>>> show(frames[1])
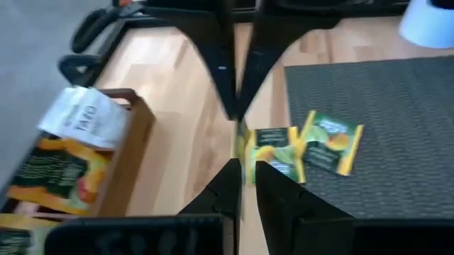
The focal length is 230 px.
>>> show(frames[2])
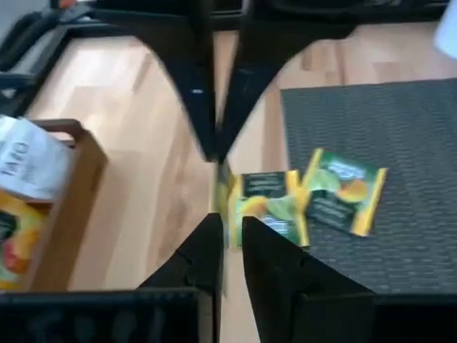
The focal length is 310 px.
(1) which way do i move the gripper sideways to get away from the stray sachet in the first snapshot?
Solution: left
